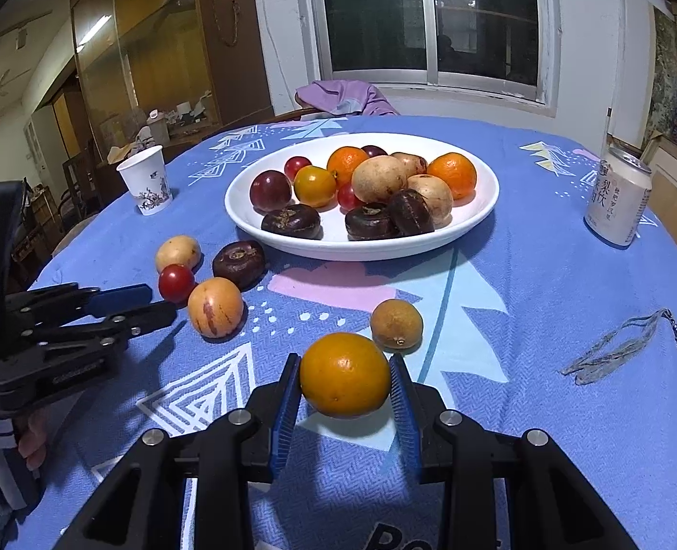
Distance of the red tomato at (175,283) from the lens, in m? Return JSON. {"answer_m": 0.196}
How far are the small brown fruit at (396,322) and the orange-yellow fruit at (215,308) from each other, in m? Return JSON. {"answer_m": 0.105}
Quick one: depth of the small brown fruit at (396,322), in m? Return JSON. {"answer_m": 0.148}
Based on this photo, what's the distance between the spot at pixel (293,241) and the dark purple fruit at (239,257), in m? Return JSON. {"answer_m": 0.053}
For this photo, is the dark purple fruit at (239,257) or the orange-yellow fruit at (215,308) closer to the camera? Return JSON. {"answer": "orange-yellow fruit"}
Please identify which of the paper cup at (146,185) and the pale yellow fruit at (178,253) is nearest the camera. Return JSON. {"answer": "pale yellow fruit"}
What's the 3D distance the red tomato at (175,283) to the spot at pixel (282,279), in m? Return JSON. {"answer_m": 0.082}
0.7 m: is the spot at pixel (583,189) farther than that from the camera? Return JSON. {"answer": false}
